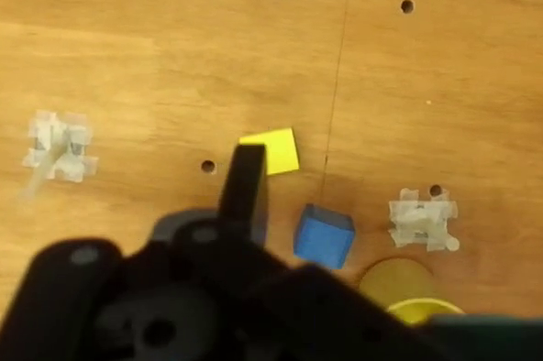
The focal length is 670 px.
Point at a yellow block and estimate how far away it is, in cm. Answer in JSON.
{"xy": [281, 135], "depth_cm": 43.4}
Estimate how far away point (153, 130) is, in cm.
46.0
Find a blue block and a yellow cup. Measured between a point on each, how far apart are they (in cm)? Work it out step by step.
Blue block: at (326, 231), depth ≈ 44.7 cm
Yellow cup: at (399, 279), depth ≈ 44.6 cm
Gap across the image ≈ 5.8 cm
Depth gap = 44.7 - 44.6 = 0.1 cm
Distance = √(gap across the image² + depth gap²) = √(5.8² + 0.1²) = 5.8 cm
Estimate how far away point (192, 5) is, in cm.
44.7
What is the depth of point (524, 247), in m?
0.49
